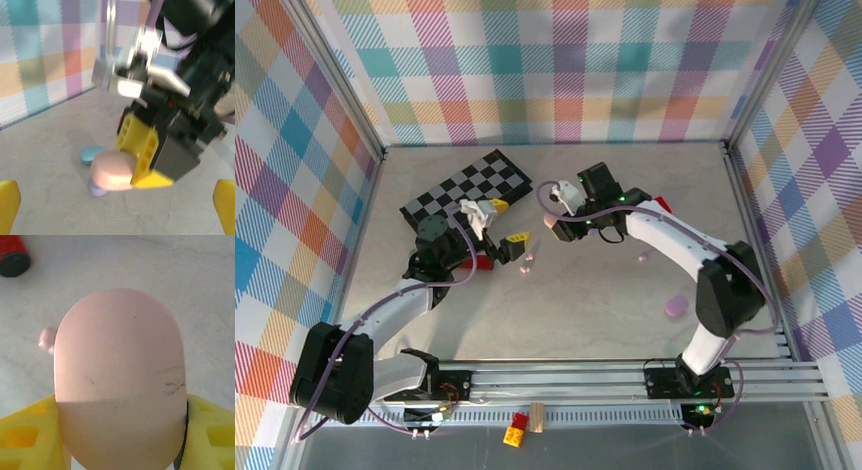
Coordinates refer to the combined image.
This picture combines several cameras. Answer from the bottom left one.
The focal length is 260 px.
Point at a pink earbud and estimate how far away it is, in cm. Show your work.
Position in the image: (46, 339)
Edges: (45, 349), (49, 327)
Size in pixels = sqrt((49 - 45)^2 + (349 - 327)^2) = 22 px
Physical size: about 2.2 cm
Distance from the camera = focal length * physical size / size in pixels = 260 * 2.2 / 22 = 26.0 cm
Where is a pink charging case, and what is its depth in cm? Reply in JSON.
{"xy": [119, 367], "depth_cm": 7.6}
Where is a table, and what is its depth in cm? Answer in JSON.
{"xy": [173, 255], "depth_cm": 26.3}
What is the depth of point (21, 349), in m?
0.266
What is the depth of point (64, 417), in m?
0.078
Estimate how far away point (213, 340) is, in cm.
23.6
